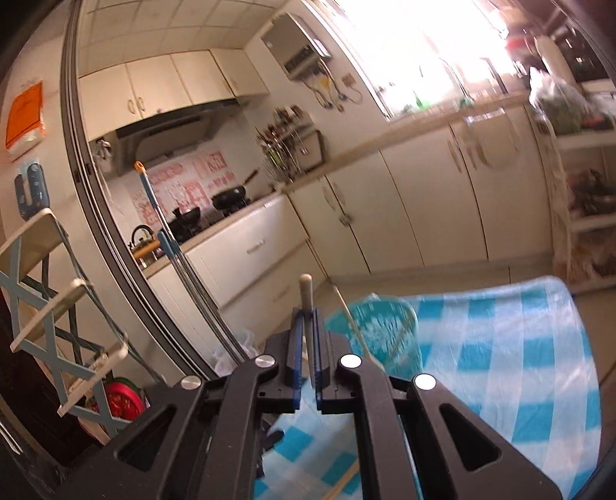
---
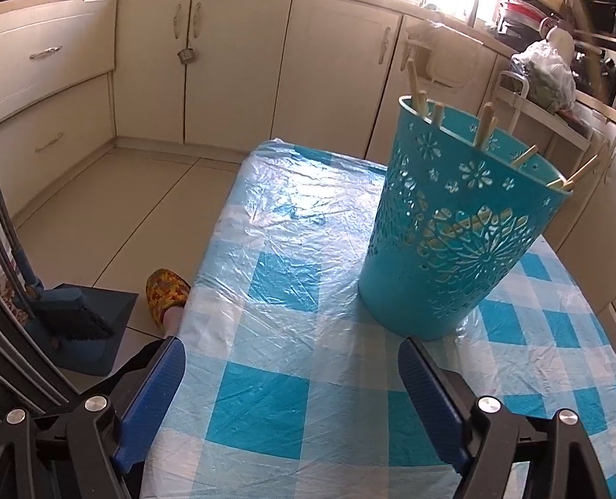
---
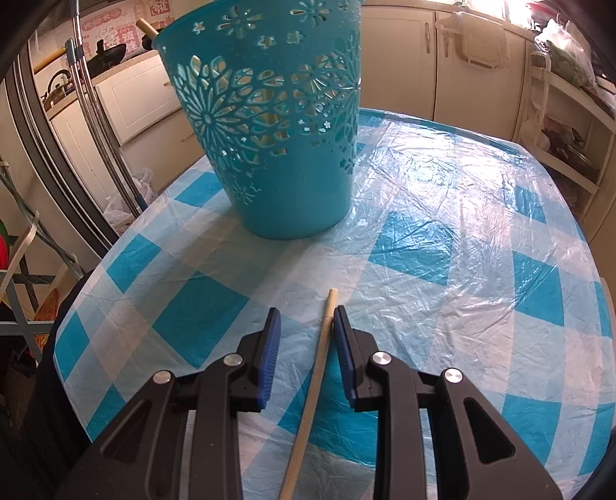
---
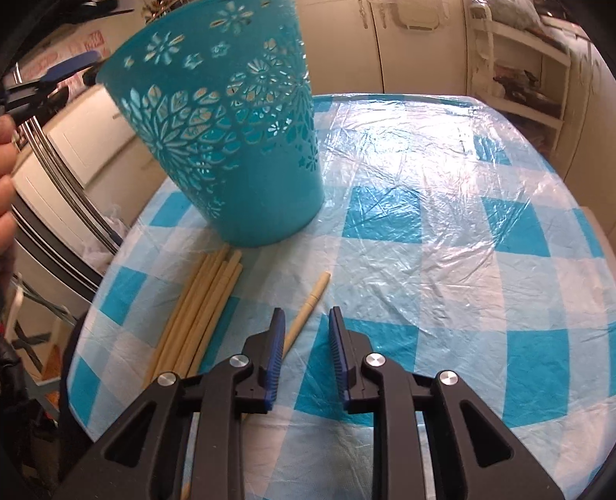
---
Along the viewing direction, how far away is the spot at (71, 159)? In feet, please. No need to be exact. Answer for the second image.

3 feet

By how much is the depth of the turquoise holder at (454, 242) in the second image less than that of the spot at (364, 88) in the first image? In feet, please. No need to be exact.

4 feet

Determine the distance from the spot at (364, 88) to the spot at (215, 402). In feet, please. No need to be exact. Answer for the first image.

6 feet

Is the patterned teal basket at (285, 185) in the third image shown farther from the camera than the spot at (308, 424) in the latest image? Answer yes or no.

yes

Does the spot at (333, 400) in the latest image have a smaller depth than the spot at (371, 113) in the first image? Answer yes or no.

yes

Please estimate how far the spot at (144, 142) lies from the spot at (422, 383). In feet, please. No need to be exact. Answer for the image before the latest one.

4 feet

